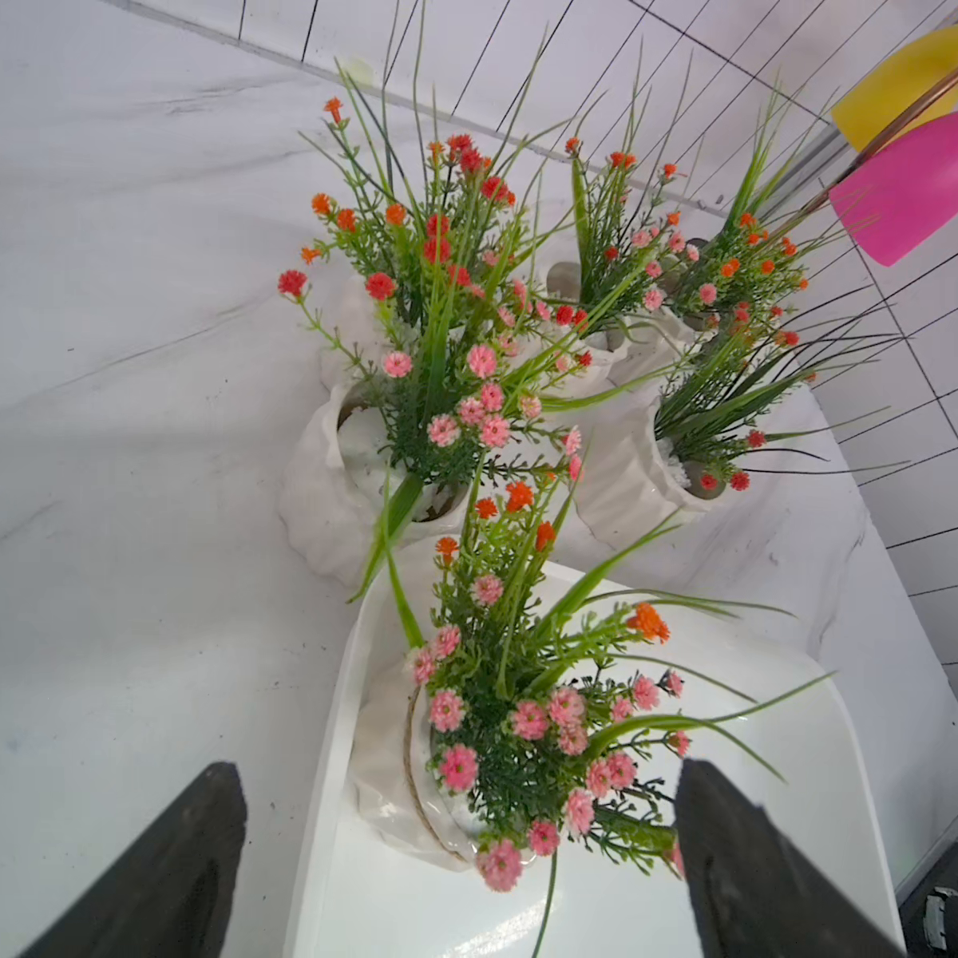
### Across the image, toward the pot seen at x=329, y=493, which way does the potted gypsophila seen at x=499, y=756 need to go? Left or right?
left

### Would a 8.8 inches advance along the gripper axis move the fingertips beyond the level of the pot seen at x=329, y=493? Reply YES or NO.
YES

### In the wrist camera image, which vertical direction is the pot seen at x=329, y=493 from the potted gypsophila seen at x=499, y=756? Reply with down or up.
up

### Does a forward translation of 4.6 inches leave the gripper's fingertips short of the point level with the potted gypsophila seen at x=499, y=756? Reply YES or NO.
NO

